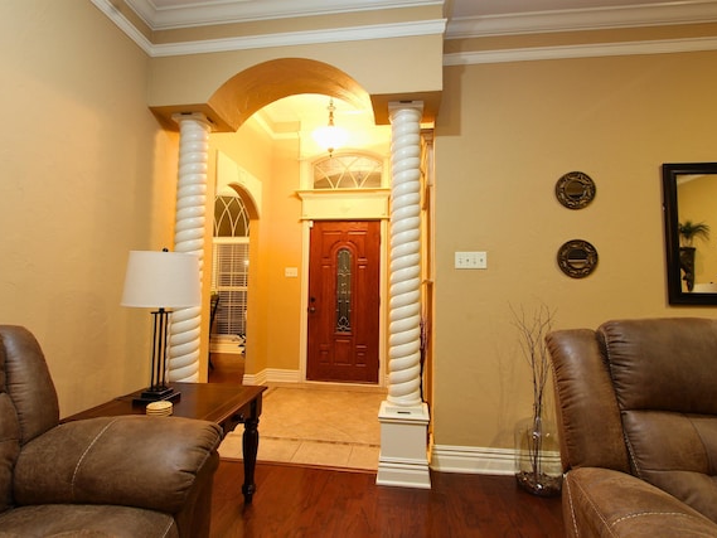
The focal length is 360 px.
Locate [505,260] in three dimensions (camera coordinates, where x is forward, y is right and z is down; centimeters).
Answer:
(244, 99, -6)

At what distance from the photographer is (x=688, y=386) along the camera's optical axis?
116 cm

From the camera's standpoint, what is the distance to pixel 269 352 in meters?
4.54

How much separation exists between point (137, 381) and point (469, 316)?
225 cm

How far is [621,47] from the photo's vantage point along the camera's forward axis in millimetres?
2421

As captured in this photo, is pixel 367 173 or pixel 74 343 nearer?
pixel 74 343

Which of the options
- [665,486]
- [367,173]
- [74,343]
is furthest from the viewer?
[367,173]

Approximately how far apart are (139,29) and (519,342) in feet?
10.6

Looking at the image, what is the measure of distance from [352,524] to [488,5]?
3108 mm

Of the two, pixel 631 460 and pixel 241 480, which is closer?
pixel 631 460

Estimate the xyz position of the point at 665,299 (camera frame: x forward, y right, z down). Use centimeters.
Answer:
(233, 196, 19)

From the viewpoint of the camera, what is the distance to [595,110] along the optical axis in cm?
243

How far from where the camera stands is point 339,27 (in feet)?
7.54

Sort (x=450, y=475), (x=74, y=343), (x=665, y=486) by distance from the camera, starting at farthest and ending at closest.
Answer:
1. (x=450, y=475)
2. (x=74, y=343)
3. (x=665, y=486)

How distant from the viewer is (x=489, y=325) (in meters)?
2.43

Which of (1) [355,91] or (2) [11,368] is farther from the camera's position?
(1) [355,91]

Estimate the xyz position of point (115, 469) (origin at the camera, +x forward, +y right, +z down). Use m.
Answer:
(1.09, -0.73, 0.60)

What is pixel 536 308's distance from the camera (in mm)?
2414

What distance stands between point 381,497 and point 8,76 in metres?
2.74

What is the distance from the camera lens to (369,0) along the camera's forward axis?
7.37 ft

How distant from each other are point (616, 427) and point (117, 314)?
254 cm

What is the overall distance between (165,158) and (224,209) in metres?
3.31

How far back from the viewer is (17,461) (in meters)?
1.13
